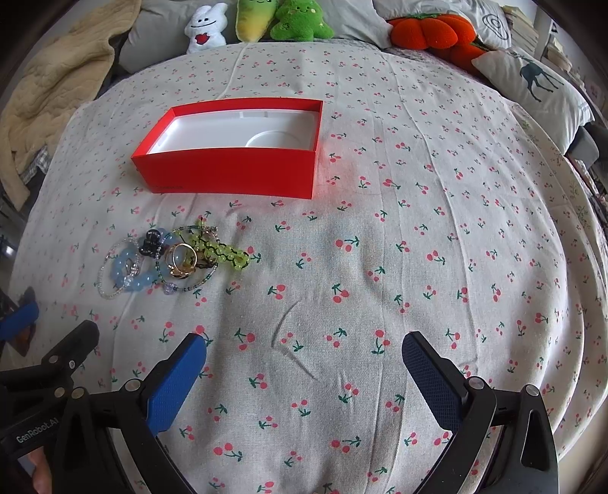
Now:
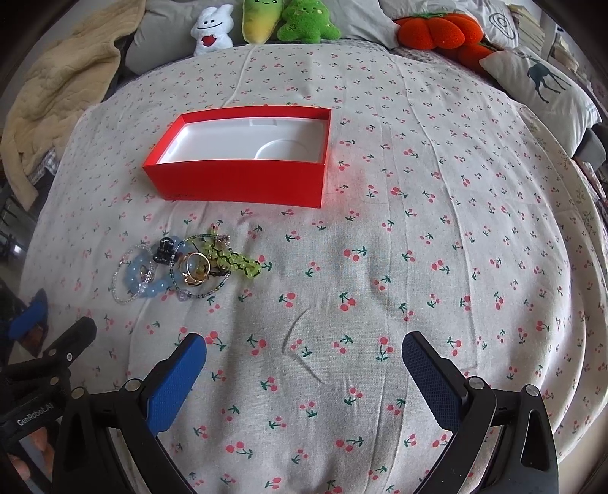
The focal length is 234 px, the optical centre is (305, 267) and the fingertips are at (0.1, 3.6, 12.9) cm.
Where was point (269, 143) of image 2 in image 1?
[260, 134]
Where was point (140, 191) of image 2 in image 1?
[129, 184]
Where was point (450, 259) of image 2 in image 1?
[446, 250]
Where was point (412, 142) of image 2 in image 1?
[405, 136]
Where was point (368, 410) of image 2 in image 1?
[365, 408]
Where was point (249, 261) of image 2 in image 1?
[237, 252]
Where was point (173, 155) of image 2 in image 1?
[162, 146]
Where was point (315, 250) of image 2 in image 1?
[306, 241]
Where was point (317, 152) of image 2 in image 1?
[308, 142]
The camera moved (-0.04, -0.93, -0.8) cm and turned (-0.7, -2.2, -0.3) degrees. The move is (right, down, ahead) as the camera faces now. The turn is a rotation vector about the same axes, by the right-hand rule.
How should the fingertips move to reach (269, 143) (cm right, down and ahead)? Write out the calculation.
Same point in image 1: (260, 134)
Lens distortion: too large to triangulate
Depth ≈ 20.4 cm
Right of the camera ≈ -3.4 cm
Down from the camera ≈ -12.0 cm
Offset = (right, down, depth) − fingertips = (-3.4, -12.0, 20.4) − (0.1, 3.6, 12.9) = (-3.5, -15.6, 7.5) cm
Would the fingertips close on that exact spot? no
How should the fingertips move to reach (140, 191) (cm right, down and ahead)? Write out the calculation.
Same point in image 1: (129, 184)
Lens distortion: too large to triangulate
Depth ≈ 22.4 cm
Right of the camera ≈ -20.2 cm
Down from the camera ≈ -9.3 cm
Offset = (right, down, depth) − fingertips = (-20.2, -9.3, 22.4) − (0.1, 3.6, 12.9) = (-20.3, -12.9, 9.5) cm
Would the fingertips close on that exact spot? no
